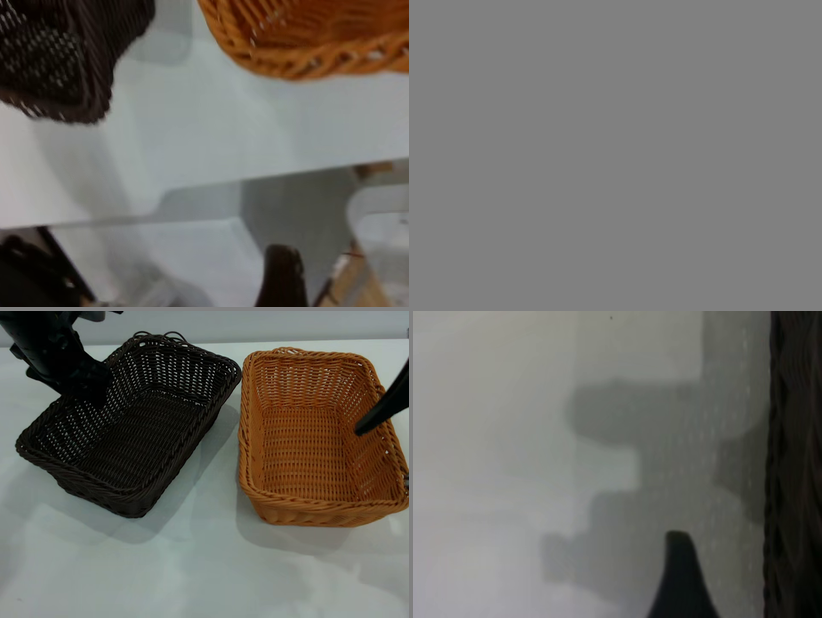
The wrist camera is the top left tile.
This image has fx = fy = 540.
[request] Depth-wise, the surface at (80, 100) or the black basket at (34, 16): which comes first?
[reply] The surface at (80, 100)
[request] distance from camera to the surface at (350, 120), in millimeters? Roughly is fine.
[reply] 376 mm
[request] Is the surface at (46, 200) farther from the camera than the surface at (406, 41)? Answer yes or no.
[reply] Yes
